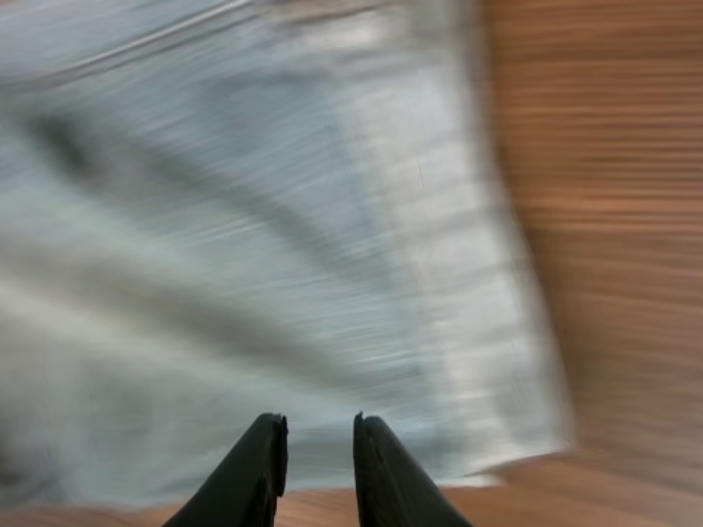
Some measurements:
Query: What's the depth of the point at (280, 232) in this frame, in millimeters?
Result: around 183 millimeters
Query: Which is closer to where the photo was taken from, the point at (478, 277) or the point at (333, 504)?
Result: the point at (478, 277)
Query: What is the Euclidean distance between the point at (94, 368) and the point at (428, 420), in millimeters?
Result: around 158 millimeters
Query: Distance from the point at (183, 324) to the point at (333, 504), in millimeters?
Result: around 100 millimeters
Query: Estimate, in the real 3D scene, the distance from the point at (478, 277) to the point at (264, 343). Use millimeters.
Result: around 88 millimeters
